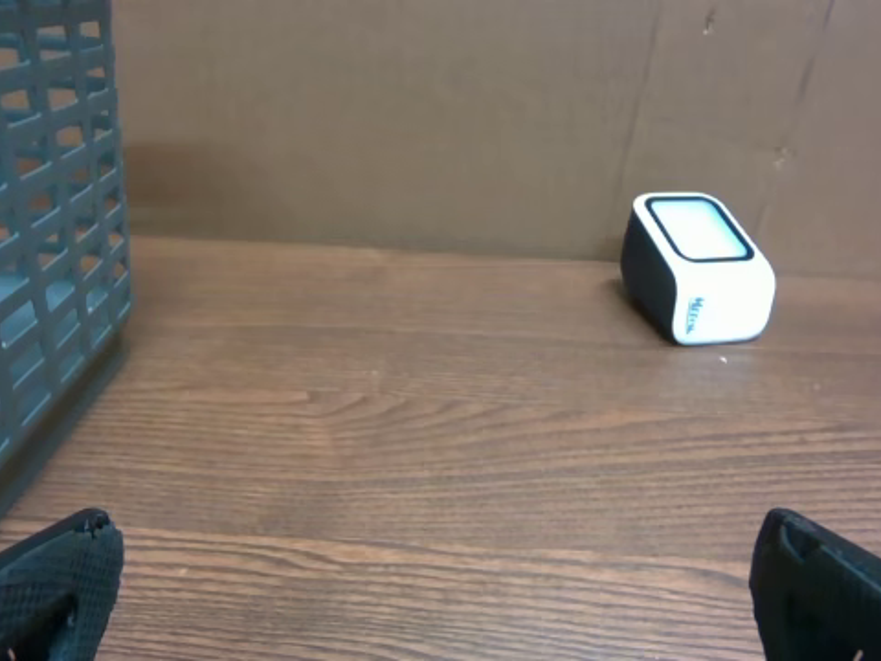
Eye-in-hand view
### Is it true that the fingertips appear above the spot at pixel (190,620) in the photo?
yes

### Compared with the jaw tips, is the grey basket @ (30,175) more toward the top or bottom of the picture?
top

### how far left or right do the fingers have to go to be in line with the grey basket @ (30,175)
left 18.5 cm

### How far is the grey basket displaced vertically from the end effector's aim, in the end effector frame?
up 1.7 cm

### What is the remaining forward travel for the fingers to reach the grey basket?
20.9 cm

